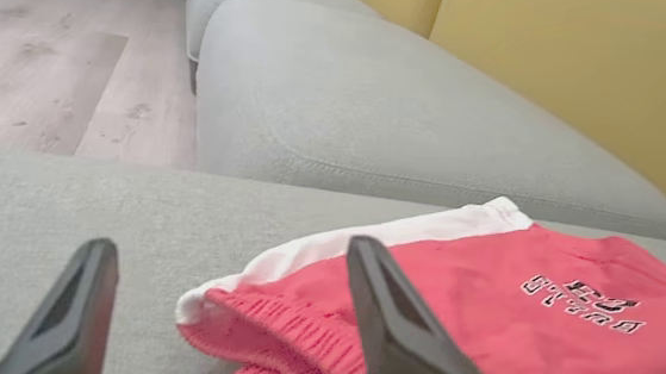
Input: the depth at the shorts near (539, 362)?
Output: 25.0 centimeters.
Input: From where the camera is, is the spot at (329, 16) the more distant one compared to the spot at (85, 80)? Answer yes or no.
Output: No.
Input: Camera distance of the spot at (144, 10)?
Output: 275.0 centimeters.
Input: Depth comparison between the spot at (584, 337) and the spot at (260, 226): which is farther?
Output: The spot at (260, 226).
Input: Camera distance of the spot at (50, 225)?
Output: 29.0 centimeters.
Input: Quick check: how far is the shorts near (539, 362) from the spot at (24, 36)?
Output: 208.0 centimeters.
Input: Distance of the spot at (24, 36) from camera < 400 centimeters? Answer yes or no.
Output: Yes.
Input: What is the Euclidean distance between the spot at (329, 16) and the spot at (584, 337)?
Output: 112.2 centimeters.
